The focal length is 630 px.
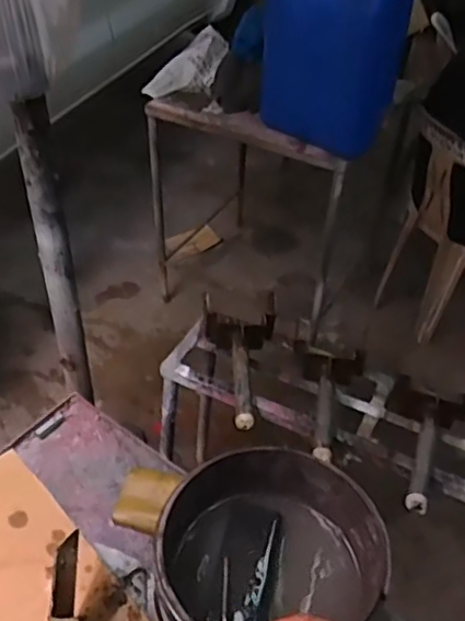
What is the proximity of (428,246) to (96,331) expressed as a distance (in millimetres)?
1167

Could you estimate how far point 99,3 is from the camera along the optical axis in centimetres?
227.6

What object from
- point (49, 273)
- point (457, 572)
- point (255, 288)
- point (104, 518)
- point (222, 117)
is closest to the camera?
point (104, 518)

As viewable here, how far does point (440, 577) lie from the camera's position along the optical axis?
158.4 centimetres

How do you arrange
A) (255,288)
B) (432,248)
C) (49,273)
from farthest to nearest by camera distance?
(255,288) > (432,248) > (49,273)

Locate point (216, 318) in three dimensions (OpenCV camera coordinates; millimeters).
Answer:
(-33, 16, 1279)

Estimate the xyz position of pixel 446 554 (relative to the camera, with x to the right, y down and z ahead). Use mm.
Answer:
(558, 635, 1617)

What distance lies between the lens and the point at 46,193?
115.8 cm

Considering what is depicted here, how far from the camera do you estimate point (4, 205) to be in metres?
2.23

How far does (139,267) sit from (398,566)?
149.7 cm

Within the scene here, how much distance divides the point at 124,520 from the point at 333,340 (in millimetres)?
1416

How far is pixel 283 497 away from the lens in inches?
28.08

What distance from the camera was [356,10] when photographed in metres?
1.37

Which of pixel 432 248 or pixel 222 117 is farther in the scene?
pixel 432 248

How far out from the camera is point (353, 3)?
1.36m

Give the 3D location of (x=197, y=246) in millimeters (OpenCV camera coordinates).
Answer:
(-145, -261, 2634)

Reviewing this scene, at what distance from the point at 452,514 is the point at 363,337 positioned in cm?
78.3

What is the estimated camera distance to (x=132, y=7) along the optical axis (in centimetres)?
230.2

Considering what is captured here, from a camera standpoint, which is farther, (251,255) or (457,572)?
(251,255)

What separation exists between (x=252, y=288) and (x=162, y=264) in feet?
1.28

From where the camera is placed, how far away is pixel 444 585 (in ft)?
5.18

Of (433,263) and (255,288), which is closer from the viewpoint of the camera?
(433,263)

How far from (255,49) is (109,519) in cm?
135.1
